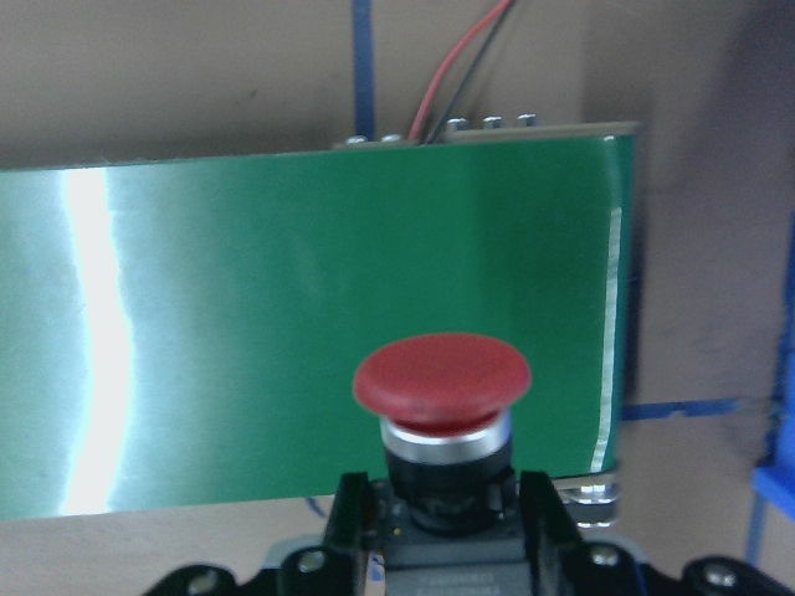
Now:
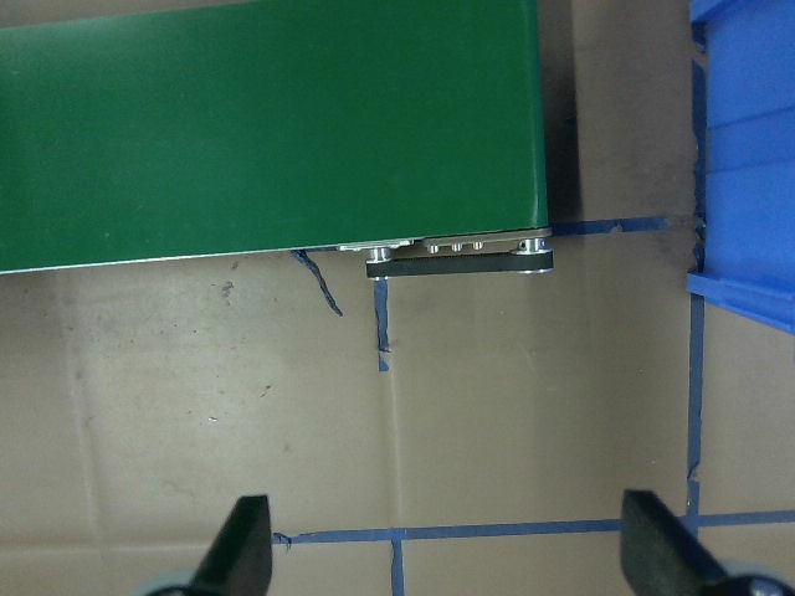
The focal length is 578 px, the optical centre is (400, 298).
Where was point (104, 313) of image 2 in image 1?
out of view
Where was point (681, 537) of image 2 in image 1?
on the gripper
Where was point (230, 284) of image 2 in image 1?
hidden
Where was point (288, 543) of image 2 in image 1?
out of view
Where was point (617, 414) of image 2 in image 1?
out of view
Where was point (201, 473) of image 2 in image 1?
out of view
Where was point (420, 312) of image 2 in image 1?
hidden
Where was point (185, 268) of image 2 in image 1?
hidden
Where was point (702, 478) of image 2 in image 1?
out of view
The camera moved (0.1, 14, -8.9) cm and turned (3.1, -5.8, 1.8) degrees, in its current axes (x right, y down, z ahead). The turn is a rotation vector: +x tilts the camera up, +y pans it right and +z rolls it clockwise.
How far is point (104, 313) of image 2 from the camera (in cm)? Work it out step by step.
Match in image 1: out of view, so can't triangulate
Depth ~ 45.0 cm
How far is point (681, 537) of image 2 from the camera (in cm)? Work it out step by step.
Match in image 1: it moves with the camera, so can't triangulate
Depth ~ 12.0 cm
